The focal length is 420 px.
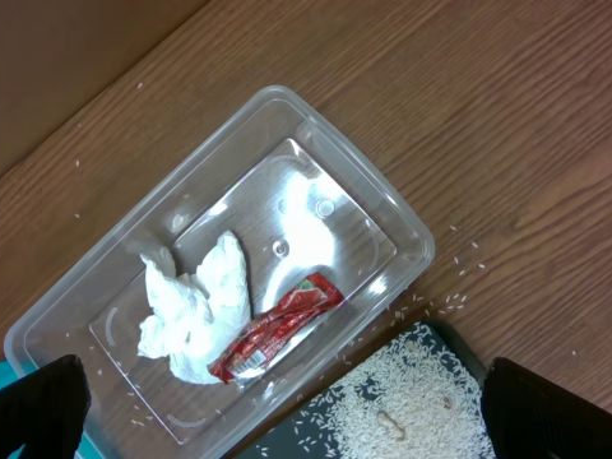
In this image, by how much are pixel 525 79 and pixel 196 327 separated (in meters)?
0.403

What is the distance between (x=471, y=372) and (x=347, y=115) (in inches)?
10.81

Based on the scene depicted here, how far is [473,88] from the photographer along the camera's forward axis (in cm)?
42.4

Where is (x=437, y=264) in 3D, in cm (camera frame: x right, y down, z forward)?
(12.8, 3.4, 40.9)

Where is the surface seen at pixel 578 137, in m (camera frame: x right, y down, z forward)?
(0.264, -0.090, 0.413)

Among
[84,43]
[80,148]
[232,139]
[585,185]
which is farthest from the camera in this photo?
[80,148]

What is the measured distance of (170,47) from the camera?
17.45 inches

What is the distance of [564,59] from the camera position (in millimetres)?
421

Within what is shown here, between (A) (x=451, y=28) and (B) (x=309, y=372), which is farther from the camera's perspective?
(A) (x=451, y=28)

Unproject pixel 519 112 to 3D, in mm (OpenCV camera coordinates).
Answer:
(211, -116, 419)

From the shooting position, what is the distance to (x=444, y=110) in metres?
0.424

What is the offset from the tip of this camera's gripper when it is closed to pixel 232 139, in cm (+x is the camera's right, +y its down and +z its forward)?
(-5.4, -10.7, 23.7)

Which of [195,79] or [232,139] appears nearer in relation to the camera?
[232,139]

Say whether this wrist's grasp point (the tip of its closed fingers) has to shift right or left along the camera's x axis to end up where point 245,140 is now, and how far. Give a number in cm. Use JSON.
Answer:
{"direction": "left", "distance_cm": 4.7}

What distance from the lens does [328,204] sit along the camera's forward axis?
41.1 centimetres

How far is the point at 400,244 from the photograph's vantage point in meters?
0.393

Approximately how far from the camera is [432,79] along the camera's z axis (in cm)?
42.7

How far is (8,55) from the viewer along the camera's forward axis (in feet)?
1.075

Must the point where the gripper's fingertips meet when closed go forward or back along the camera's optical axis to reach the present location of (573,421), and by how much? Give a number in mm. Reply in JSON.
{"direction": "back", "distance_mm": 26}

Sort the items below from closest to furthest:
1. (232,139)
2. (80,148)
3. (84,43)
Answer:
(232,139), (84,43), (80,148)

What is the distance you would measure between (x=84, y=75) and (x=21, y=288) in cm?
23.9

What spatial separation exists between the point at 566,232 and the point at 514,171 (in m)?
0.075

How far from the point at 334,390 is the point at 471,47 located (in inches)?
14.47

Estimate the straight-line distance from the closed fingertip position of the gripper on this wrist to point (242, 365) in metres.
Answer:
0.295

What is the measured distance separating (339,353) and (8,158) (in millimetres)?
408

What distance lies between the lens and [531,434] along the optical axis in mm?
80
